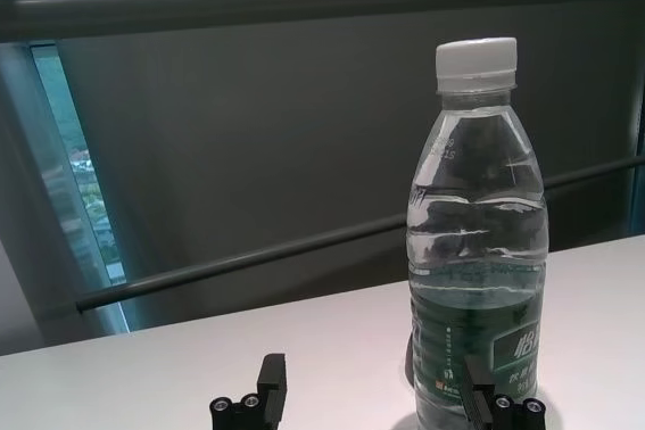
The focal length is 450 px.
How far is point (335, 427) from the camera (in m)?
0.282
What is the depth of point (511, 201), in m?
0.162
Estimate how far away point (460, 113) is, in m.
0.165
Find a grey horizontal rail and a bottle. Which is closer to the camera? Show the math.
Grey horizontal rail: at (198, 272), depth: about 65.6 cm
Bottle: at (476, 213), depth: about 16.5 cm
Depths: 16.5 < 65.6
Closer: bottle
